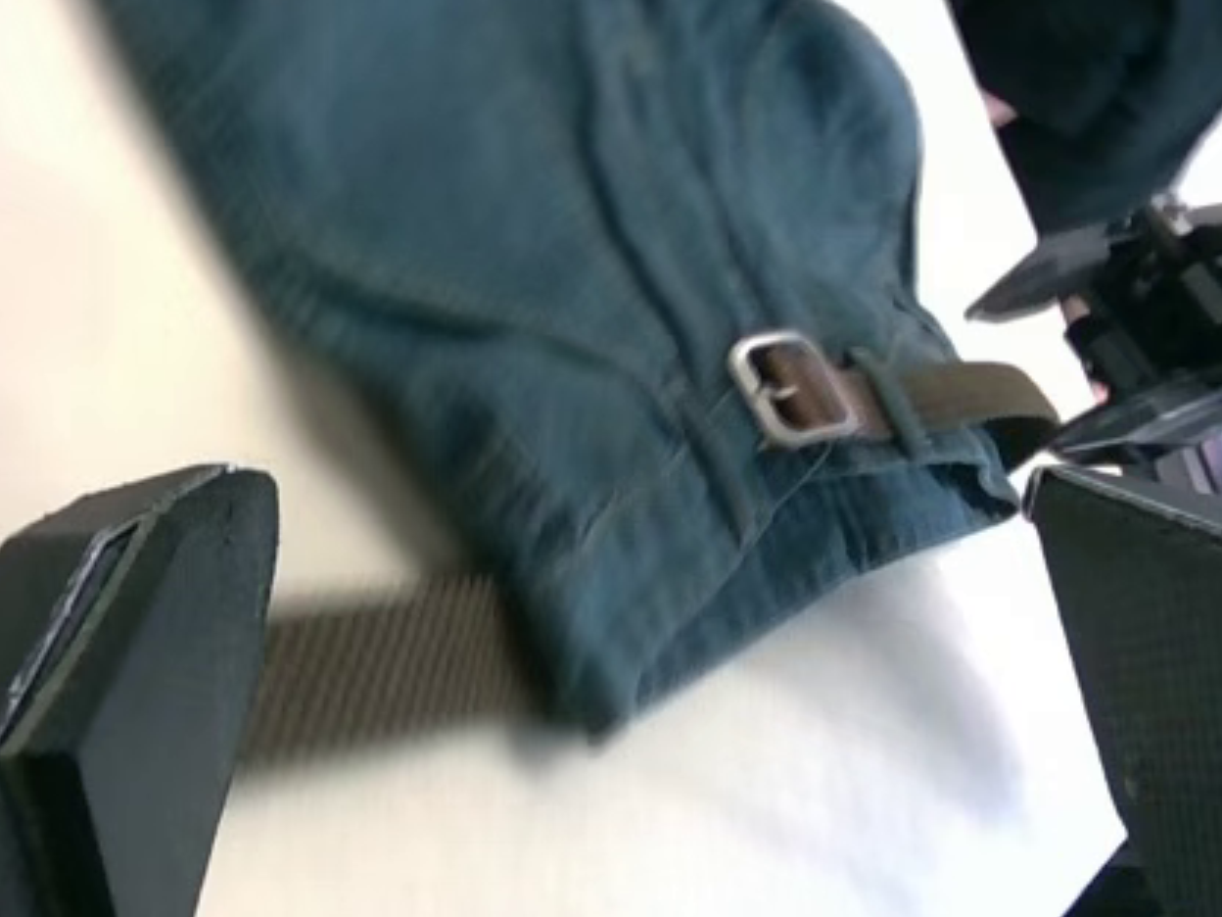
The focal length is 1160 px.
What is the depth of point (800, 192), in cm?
41.6
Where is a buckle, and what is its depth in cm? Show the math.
Pixel: (812, 386)
Endpoints: (761, 333), (820, 442)
Apparent size = √((820 - 761)² + (442 - 333)²) = 124 px
Physical size ≈ 3.7 cm
Distance = focal length · physical size / apparent size = 1160 · 3.7 / 124 = 34.6 cm
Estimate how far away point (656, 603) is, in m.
0.281
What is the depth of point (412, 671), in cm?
23.3
